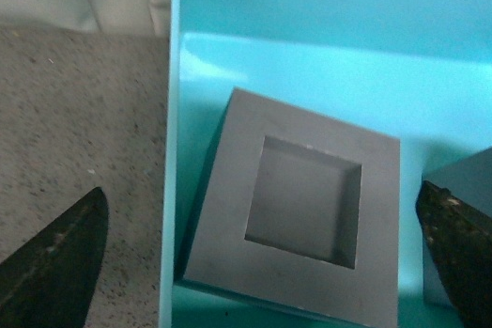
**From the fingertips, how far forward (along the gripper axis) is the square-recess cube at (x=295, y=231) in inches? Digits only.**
1.6

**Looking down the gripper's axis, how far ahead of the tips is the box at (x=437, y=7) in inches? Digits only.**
8.1

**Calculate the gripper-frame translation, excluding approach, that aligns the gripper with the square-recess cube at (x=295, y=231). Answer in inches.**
0.8 to the right and 2.1 down

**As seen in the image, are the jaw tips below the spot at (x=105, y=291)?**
no

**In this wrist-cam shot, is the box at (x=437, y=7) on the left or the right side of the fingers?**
right

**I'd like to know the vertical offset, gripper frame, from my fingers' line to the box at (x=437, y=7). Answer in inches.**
0.3 up

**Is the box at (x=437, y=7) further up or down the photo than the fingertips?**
up

